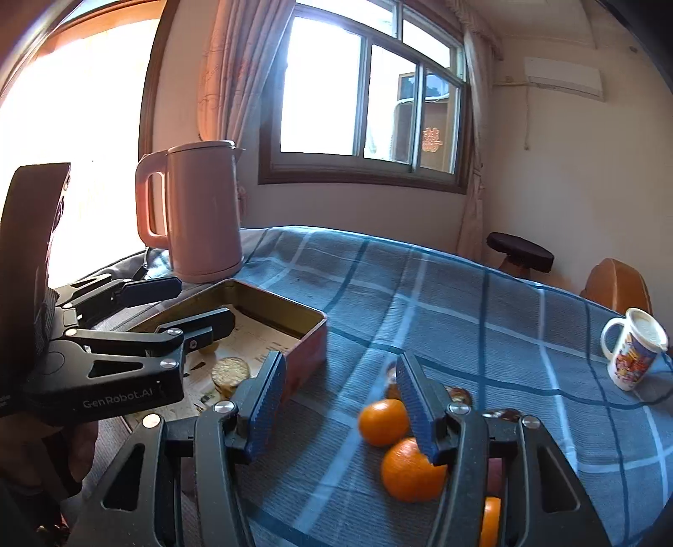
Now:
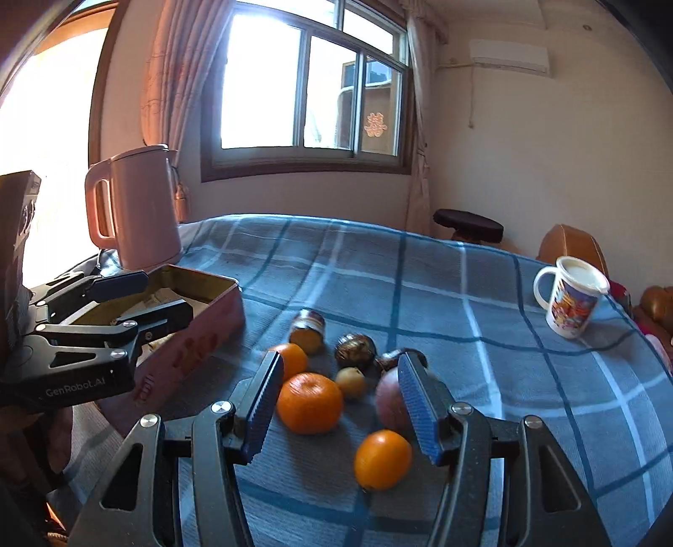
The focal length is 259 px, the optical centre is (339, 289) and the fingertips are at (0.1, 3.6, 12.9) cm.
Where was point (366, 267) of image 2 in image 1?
[451, 304]
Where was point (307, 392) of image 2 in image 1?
[421, 461]
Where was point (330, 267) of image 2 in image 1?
[414, 301]
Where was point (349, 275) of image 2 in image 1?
[433, 312]
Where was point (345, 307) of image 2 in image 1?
[433, 350]
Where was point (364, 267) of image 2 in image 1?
[448, 304]
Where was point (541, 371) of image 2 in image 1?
[604, 426]
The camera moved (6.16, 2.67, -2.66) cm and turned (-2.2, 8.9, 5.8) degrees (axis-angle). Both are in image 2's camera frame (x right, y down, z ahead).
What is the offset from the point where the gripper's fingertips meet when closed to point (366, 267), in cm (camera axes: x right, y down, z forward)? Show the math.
Same point in image 1: (451, 304)
Lens distortion: too large to triangulate
Estimated depth ≈ 38.6 cm
Right of the camera = (x − centre x) × depth ÷ focal length = (366 − 339) × 38.6 ÷ 259 = 4.0 cm
Down from the camera = (y − centre y) × depth ÷ focal length = (267 − 289) × 38.6 ÷ 259 = -3.3 cm
Offset = (right, down, depth) − fingertips = (4.0, -3.3, 38.6) − (0.1, 3.6, 12.9) = (3.9, -6.9, 25.7) cm
Between the fingers? no
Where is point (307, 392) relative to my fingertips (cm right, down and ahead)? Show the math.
Same point in image 1: (421, 461)
Lens distortion: too large to triangulate
Estimated depth ≈ 16.4 cm
Right of the camera ≈ -2.2 cm
Down from the camera ≈ 7.0 cm
Offset = (right, down, depth) − fingertips = (-2.2, 7.0, 16.4) − (0.1, 3.6, 12.9) = (-2.3, 3.4, 3.5) cm
Between the fingers? no
